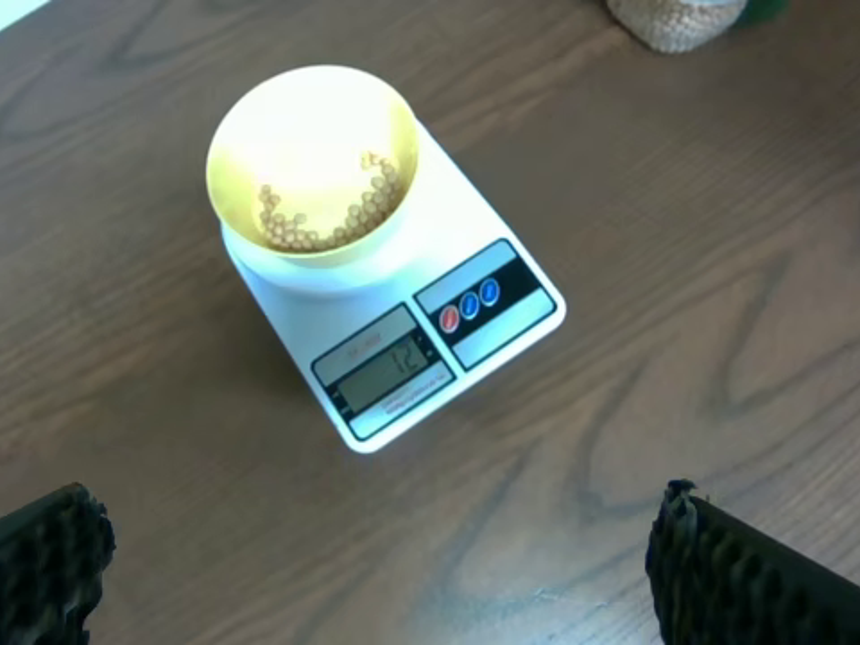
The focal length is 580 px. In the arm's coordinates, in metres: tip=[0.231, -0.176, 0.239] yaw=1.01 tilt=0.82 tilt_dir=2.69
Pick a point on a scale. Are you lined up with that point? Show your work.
Scale: pixel (402, 323)
Spot straight below the gripper: (433, 537)
Gap right in the image ≈ -0.015 m
Gap up in the image ≈ 0.118 m
Image right, in the arm's axes = (cos(yaw), sin(yaw)) = (cos(1.01), sin(1.01)) = (0.532, 0.847)
Image up, in the arm's axes = (-sin(yaw), cos(yaw)) = (-0.847, 0.532)
Move = gap right · image right + gap up · image up = -0.015 · (0.532, 0.847) + 0.118 · (-0.847, 0.532) = (-0.108, 0.050) m
Target = tip + move = (0.231, -0.176) + (-0.108, 0.050) = (0.123, -0.126) m
Distance to move = √((-0.108)² + 0.050²) = 0.119 m
Lined up (within 0.02 m)? 0.119 ≥ 0.02, so no
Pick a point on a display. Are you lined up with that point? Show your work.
Display: pixel (398, 364)
Spot straight below the gripper: (433, 537)
Gap right in the image ≈ -0.018 m
Gap up in the image ≈ 0.094 m
Image right, in the arm's axes = (cos(yaw), sin(yaw)) = (cos(1.01), sin(1.01)) = (0.532, 0.847)
Image up, in the arm's axes = (-sin(yaw), cos(yaw)) = (-0.847, 0.532)
Move = gap right · image right + gap up · image up = -0.018 · (0.532, 0.847) + 0.094 · (-0.847, 0.532) = (-0.089, 0.035) m
Target = tip + move = (0.231, -0.176) + (-0.089, 0.035) = (0.142, -0.141) m
Distance to move = √((-0.089)² + 0.035²) = 0.096 m
Lined up (within 0.02 m)? 0.096 ≥ 0.02, so no
